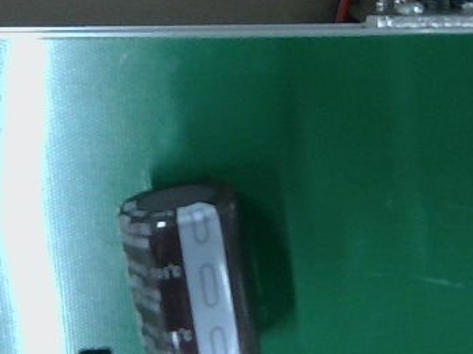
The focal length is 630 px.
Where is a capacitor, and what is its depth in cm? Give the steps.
Pixel: (179, 230)
Edges: (135, 309), (246, 291)
Apparent size = √((246 - 135)² + (309 - 291)²) = 112 px
Actual size ≈ 2.8 cm
Distance = focal length · actual size / apparent size = 630 · 2.8 / 112 = 15.8 cm
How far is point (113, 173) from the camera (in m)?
0.17
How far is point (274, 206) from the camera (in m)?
0.17
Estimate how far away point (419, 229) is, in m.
0.17
